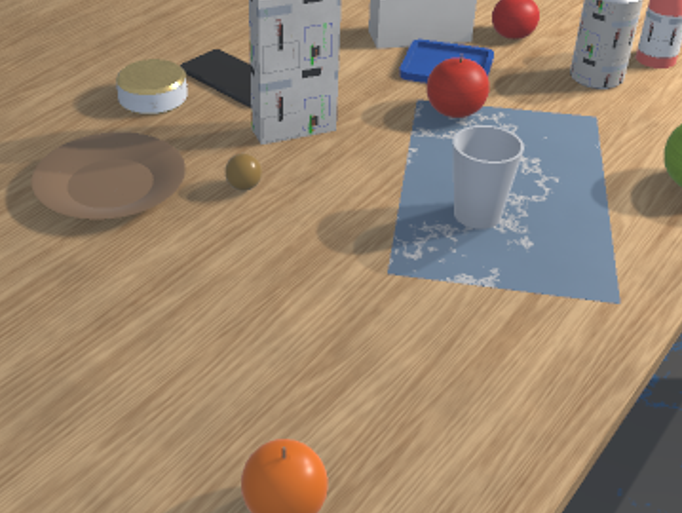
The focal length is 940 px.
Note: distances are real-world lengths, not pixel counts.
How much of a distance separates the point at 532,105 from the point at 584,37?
0.347 ft

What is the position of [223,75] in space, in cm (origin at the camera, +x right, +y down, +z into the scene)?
(-15.0, -23.1, 117.7)

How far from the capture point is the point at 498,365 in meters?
0.818

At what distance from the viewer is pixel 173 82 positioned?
3.625 ft

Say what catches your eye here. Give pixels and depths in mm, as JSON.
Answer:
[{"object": "bottle", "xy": [665, 19], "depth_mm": 1196}, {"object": "plate", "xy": [109, 175], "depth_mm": 1006}, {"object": "ball", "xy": [244, 171], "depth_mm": 972}, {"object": "phone", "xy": [223, 75], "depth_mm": 1177}]

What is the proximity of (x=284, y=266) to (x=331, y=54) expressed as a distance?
0.268 meters

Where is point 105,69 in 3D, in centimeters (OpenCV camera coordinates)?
(-30.7, -24.4, 119.7)

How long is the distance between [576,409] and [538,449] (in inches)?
2.21

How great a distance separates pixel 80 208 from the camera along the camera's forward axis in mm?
950

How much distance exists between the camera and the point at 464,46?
1.250 meters

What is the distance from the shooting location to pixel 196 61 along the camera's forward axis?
1.202m

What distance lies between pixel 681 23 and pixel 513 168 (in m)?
0.437

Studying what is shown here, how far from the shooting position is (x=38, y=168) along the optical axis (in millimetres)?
989

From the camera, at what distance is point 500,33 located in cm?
127.8

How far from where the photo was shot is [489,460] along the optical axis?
0.741 m
